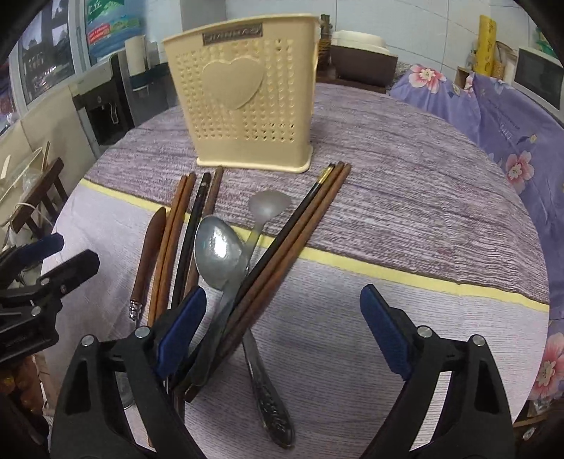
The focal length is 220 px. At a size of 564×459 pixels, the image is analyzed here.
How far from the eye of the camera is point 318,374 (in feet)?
0.335

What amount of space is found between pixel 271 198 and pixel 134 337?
157 millimetres

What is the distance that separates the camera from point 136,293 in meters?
0.127

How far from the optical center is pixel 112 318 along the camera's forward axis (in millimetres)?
119

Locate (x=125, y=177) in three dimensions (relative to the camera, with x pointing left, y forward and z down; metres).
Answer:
(0.220, 0.239, -0.070)

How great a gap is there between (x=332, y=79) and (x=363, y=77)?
0.109 metres

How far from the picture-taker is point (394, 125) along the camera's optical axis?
313mm

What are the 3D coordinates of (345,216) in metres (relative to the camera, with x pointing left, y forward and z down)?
(-0.054, 0.179, -0.009)

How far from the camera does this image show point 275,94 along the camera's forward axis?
0.158m

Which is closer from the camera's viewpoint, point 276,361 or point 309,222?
point 276,361

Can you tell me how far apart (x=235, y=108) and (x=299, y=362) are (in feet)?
0.672

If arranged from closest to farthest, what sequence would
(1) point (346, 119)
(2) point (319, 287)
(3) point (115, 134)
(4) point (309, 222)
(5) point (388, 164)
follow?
(2) point (319, 287), (4) point (309, 222), (5) point (388, 164), (1) point (346, 119), (3) point (115, 134)

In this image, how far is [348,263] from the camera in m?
0.150

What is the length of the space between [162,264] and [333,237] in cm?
13.5

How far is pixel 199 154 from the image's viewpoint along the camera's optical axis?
22.9 centimetres

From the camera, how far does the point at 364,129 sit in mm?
294

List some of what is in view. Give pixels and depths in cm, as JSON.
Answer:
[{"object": "chopsticks", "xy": [282, 243], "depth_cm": 15.3}, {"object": "holder", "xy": [247, 106], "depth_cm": 17.1}]

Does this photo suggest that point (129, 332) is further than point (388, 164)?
No
